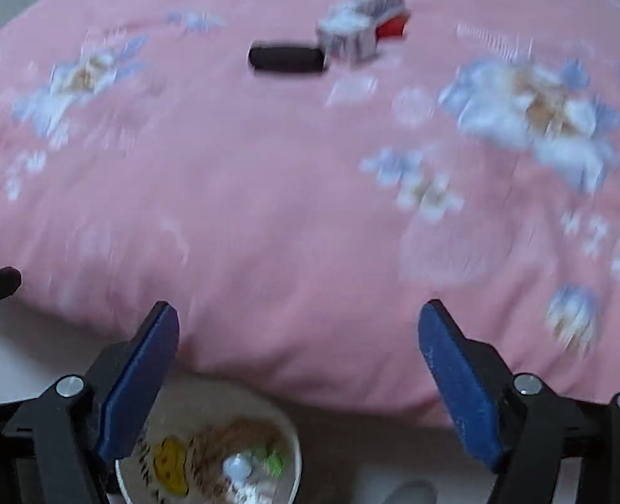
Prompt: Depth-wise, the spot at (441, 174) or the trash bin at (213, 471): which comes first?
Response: spot at (441, 174)

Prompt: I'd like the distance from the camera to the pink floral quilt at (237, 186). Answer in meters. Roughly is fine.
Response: 0.29

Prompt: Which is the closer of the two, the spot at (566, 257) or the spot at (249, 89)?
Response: spot at (566, 257)

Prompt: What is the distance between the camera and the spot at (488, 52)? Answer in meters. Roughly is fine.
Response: 0.39

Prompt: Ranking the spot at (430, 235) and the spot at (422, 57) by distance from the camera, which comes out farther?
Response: spot at (422, 57)

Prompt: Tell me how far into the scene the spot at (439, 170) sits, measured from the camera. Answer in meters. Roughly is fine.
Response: 0.28

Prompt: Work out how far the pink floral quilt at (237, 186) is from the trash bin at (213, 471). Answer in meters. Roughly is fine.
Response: 0.61

